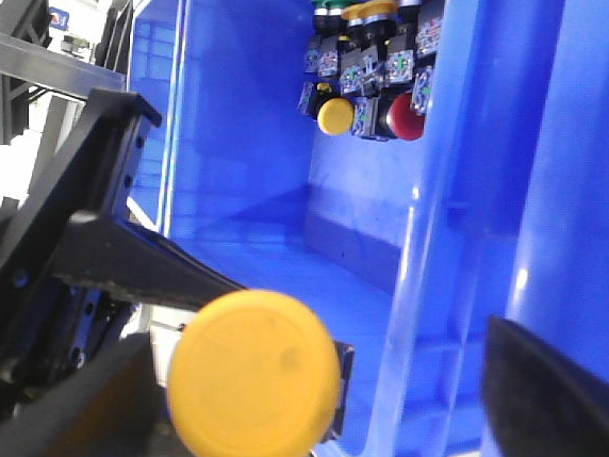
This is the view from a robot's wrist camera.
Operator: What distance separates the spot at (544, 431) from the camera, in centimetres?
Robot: 8.2 centimetres or so.
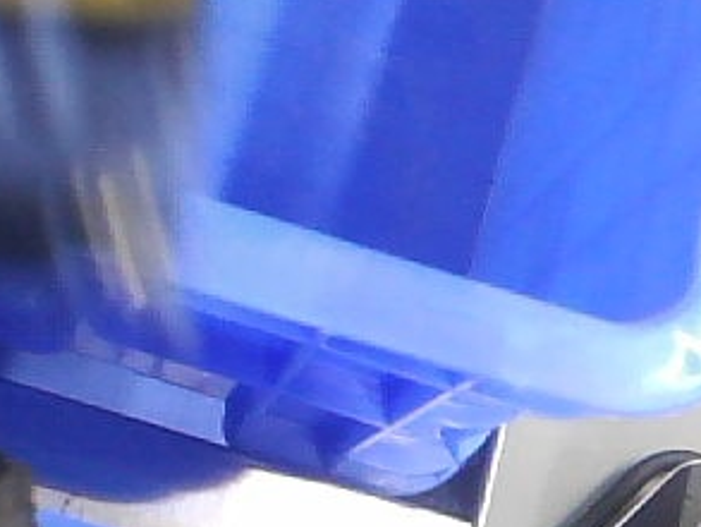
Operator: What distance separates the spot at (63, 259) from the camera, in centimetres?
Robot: 19.3 centimetres or so.
